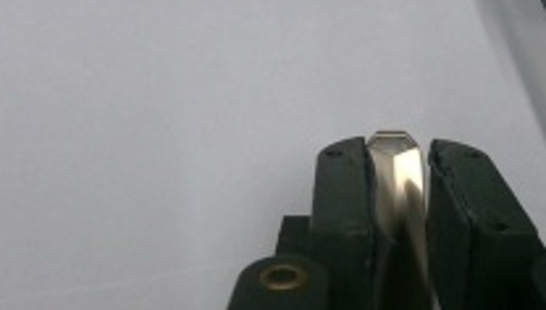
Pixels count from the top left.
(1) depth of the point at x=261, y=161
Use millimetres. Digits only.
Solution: 122
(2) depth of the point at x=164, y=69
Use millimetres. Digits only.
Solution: 136
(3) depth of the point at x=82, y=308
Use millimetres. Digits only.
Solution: 113
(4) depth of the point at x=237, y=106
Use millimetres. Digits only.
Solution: 129
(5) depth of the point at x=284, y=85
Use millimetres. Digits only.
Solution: 130
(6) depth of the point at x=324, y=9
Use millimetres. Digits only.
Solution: 139
